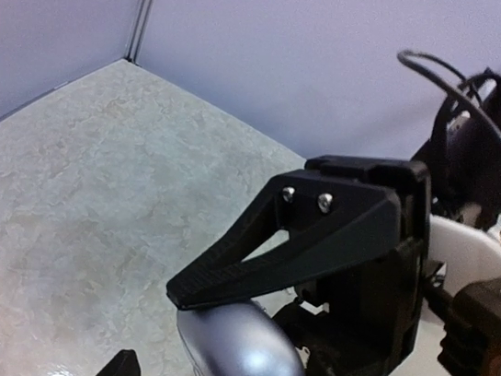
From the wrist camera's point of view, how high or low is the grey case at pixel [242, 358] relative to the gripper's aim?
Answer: up: 0.5 in
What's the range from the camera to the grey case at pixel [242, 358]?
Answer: 3.3 in
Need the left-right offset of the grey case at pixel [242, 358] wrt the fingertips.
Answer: right: 0.2 in
